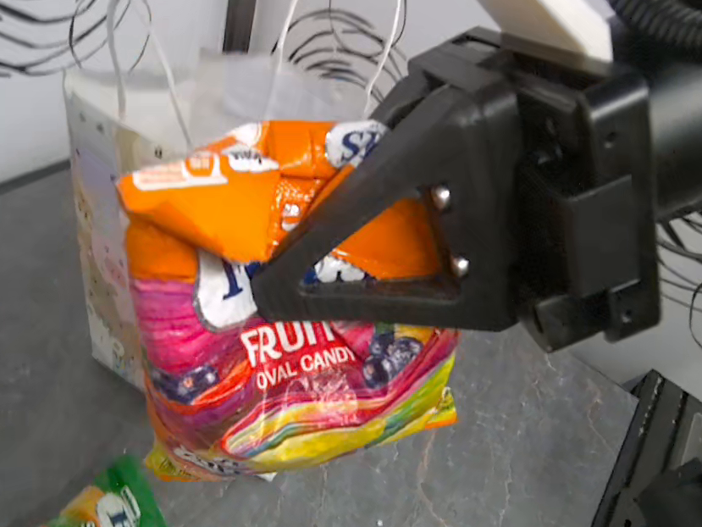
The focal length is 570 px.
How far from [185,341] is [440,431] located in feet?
1.549

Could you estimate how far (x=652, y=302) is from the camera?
0.500ft

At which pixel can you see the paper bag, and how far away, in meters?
(97, 213), 0.376 meters

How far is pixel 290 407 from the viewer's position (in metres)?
0.174

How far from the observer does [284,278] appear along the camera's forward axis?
16.9 centimetres

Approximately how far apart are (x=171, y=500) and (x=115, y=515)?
74mm

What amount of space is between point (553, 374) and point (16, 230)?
0.637m

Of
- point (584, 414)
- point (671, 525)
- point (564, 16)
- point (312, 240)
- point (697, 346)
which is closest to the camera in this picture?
point (564, 16)

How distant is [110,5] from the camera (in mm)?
711

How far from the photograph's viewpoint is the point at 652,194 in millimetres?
140

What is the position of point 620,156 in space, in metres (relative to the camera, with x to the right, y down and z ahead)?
(0.059, -0.021, 0.135)

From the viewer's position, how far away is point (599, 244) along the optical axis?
0.143 meters

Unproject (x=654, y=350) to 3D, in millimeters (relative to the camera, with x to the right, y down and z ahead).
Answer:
(375, 107, 744)

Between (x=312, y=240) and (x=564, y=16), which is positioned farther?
(x=312, y=240)

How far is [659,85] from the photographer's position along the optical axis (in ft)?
0.520

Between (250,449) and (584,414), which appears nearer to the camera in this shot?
(250,449)

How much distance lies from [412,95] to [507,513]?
1.506ft

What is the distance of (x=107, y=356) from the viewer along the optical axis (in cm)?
49.3
